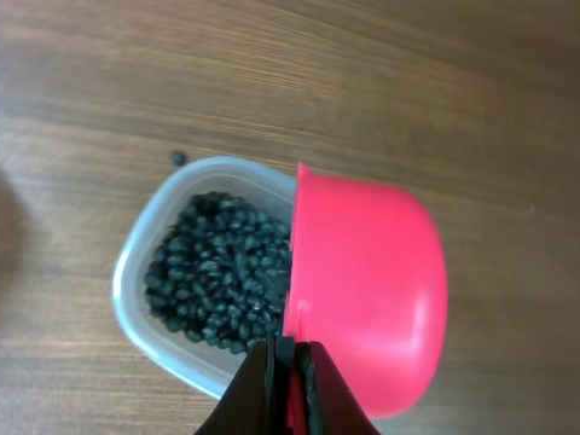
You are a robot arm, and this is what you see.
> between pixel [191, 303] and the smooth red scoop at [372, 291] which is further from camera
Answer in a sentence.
Pixel [191, 303] is more distant.
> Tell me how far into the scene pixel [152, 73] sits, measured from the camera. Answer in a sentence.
It's roughly 28.5 centimetres from the lens.
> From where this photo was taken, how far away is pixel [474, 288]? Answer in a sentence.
I'd estimate 33.0 centimetres.
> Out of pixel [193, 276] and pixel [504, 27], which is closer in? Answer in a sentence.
Pixel [193, 276] is nearer.
